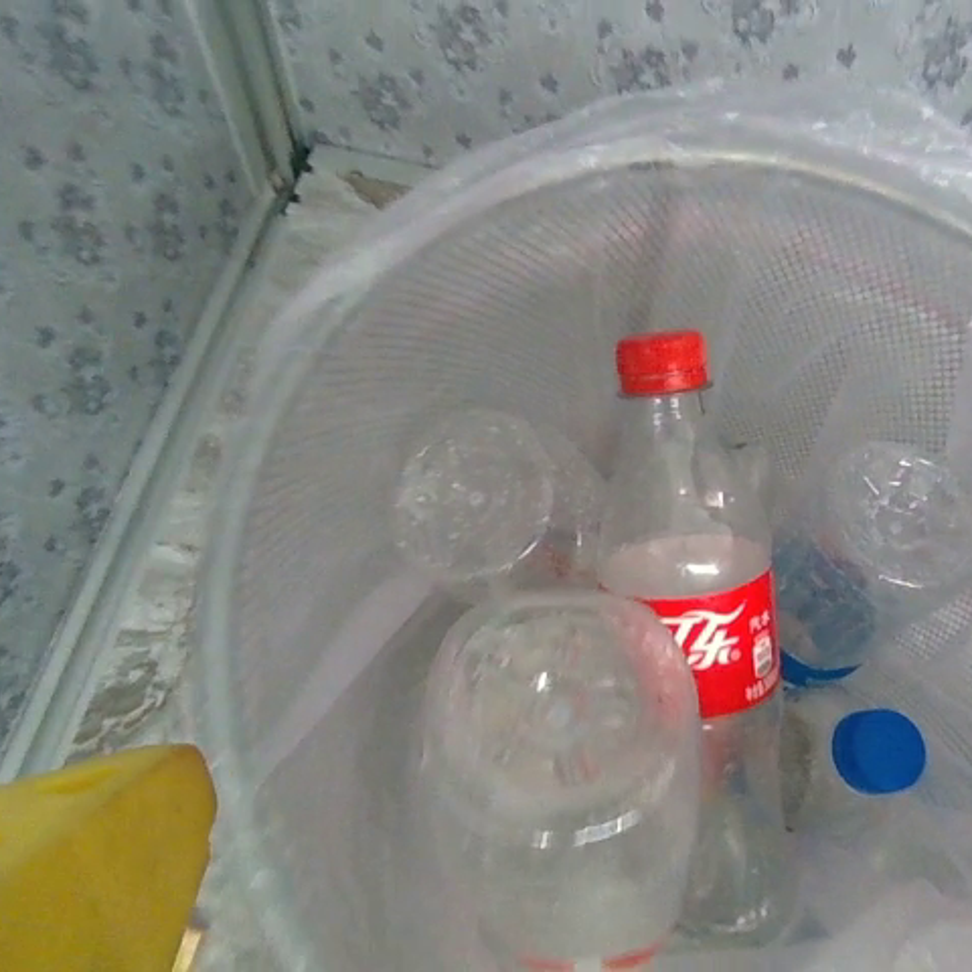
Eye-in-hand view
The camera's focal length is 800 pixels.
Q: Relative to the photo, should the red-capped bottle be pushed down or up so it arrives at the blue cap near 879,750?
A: down
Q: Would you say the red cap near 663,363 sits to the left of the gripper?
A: No
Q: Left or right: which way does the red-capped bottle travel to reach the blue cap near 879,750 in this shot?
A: right
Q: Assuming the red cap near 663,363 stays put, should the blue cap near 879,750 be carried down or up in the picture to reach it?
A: up
